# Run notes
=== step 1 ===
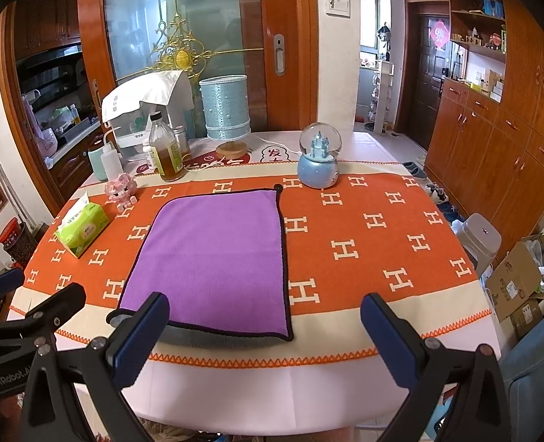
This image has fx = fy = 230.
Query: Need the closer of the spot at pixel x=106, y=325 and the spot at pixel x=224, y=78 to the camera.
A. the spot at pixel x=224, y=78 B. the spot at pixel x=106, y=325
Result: B
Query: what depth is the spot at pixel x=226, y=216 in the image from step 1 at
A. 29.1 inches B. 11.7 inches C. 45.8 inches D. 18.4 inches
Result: D
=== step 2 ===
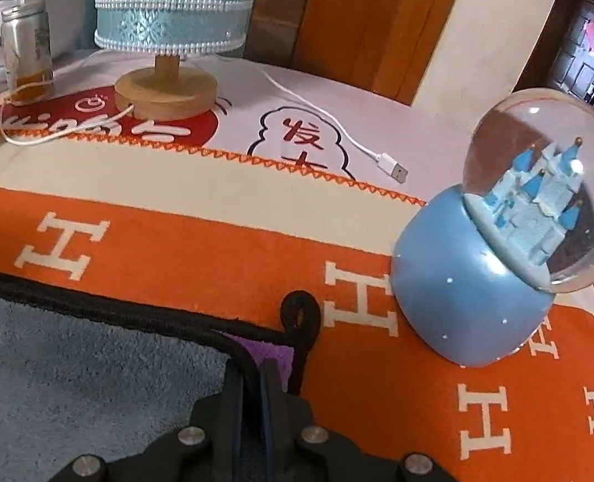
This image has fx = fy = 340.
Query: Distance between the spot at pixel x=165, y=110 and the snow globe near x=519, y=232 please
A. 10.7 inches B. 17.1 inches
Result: A
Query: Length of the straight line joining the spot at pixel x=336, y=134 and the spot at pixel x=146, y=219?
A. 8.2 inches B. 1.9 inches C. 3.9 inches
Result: A
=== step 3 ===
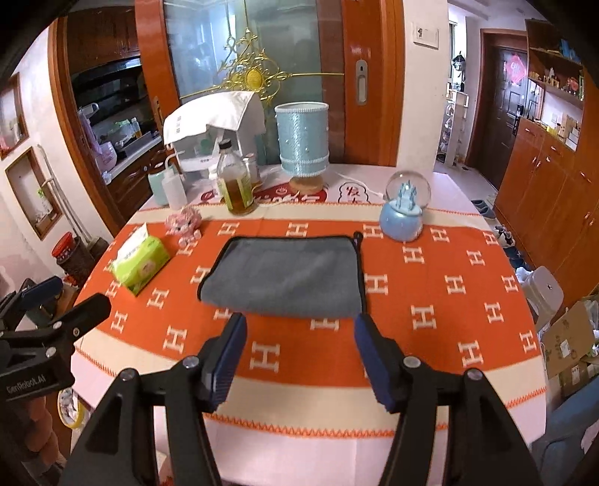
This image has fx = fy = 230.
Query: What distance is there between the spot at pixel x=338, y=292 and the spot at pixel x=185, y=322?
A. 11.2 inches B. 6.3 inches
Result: A
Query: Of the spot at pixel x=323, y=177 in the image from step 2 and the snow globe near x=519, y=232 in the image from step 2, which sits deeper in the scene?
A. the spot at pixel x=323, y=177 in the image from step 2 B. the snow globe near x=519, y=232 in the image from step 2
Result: A
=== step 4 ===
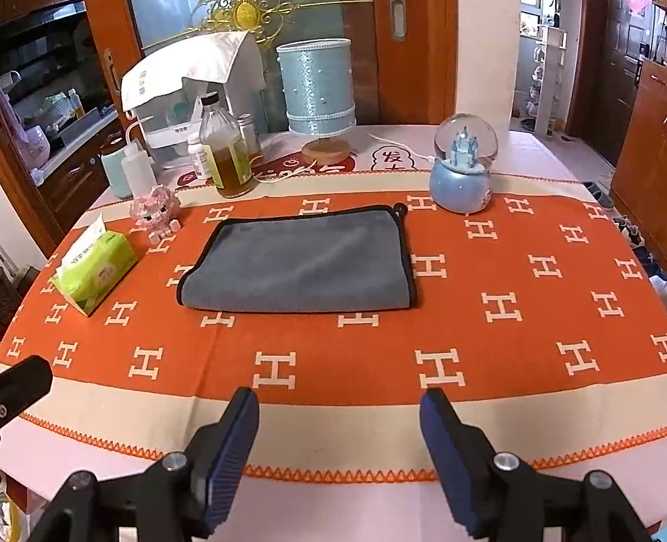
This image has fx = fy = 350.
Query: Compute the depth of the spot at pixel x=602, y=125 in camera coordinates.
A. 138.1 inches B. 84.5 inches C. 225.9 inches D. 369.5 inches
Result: B
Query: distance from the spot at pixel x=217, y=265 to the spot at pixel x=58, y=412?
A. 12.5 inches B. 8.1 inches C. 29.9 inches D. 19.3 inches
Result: A
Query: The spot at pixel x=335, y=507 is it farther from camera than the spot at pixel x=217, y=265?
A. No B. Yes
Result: A
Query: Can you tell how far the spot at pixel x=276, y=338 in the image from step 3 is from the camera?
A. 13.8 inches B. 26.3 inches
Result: A
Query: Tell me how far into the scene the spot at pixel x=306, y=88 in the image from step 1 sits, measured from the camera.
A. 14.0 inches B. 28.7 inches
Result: B
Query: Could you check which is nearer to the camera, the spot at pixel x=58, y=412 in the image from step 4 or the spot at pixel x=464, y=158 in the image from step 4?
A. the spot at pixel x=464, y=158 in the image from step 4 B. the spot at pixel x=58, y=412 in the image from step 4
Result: B
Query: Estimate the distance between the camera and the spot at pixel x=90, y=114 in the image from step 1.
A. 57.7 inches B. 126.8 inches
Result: A
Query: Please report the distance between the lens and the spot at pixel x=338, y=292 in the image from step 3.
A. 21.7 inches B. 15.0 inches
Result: B
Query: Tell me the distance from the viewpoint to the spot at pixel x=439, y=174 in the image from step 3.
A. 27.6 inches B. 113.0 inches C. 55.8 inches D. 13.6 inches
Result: A
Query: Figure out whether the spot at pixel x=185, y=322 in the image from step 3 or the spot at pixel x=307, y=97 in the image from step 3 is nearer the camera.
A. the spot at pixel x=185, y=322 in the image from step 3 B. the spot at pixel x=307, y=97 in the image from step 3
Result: A
